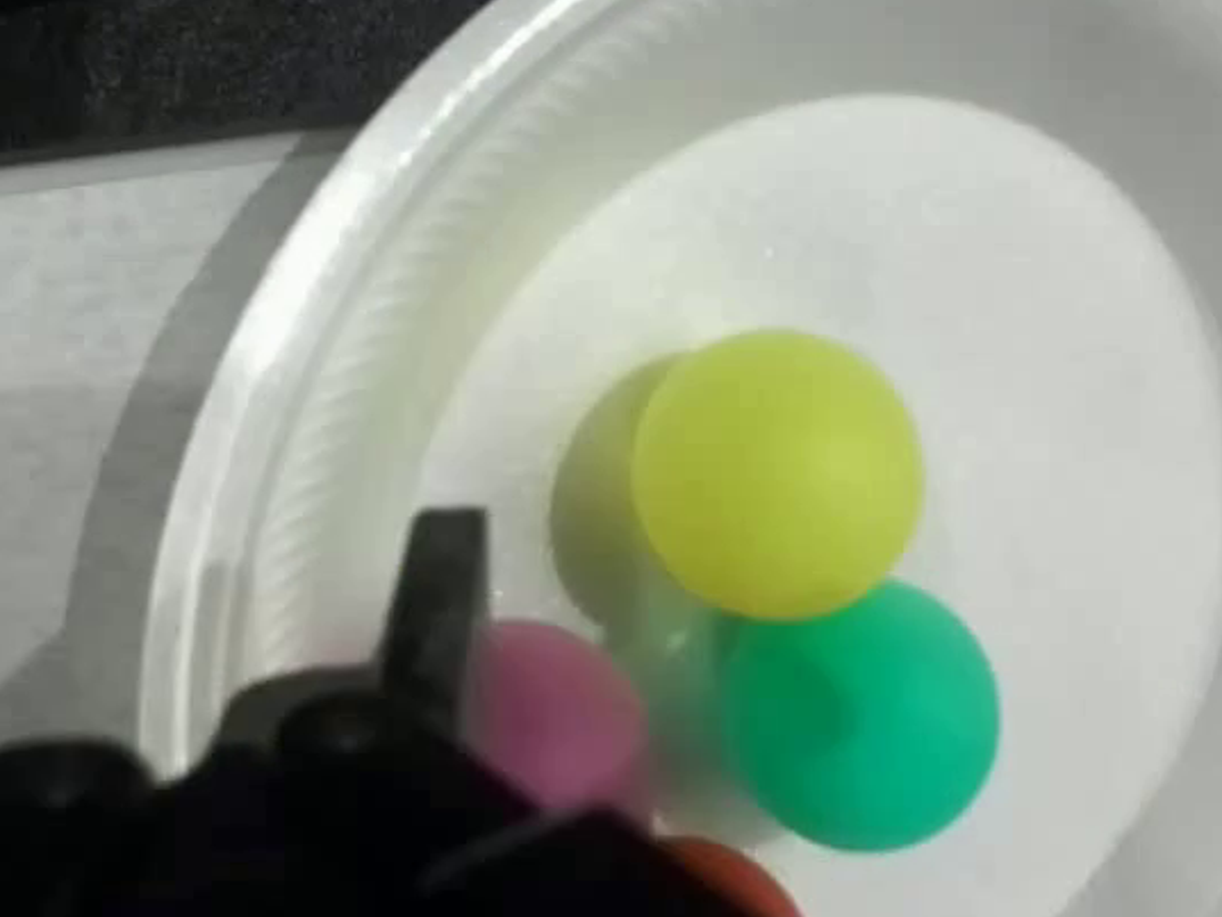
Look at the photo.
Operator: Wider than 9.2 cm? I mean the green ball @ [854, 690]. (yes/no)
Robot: No.
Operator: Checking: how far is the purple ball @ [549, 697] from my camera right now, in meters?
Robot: 0.217 m.
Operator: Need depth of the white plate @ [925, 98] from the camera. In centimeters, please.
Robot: 24.7 cm.
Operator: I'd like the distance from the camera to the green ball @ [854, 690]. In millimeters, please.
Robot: 230 mm.
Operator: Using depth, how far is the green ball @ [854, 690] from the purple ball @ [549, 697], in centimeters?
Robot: 4.4 cm.
